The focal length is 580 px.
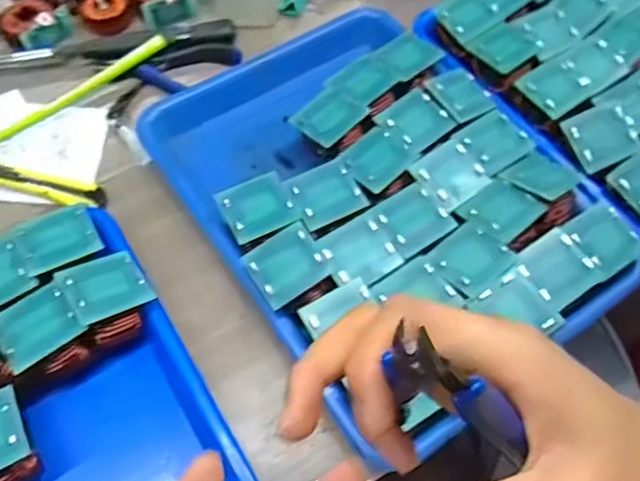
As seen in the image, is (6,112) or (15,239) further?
(6,112)

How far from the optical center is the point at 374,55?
480mm

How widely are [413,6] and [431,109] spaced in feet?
0.67

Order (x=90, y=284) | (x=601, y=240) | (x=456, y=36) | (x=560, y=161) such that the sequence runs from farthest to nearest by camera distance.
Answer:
(x=456, y=36) > (x=560, y=161) > (x=601, y=240) > (x=90, y=284)

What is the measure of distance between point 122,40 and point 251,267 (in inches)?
12.08

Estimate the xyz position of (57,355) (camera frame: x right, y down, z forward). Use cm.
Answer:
(-16.3, 7.1, 36.3)

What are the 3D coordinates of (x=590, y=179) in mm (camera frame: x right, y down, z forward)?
(202, -46, 430)

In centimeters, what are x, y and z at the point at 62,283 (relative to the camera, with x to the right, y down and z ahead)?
(-16.0, 2.7, 36.5)

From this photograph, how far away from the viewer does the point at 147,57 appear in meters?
0.52

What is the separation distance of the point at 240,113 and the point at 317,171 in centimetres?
11.3

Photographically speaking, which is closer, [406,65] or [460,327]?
[460,327]

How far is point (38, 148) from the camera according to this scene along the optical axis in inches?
19.06

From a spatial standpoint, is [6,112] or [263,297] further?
[6,112]

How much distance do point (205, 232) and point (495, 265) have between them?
0.20 metres

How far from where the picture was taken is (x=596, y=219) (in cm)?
40.0

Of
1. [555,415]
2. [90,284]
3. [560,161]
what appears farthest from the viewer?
[560,161]

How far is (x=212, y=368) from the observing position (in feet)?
1.37

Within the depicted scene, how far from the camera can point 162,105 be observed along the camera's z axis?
0.48 m

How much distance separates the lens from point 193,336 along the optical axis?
16.68 inches

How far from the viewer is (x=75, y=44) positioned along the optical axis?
1.789 feet

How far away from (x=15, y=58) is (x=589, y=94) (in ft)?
1.60

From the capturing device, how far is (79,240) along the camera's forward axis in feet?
1.27

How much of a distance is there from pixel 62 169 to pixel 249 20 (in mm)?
217
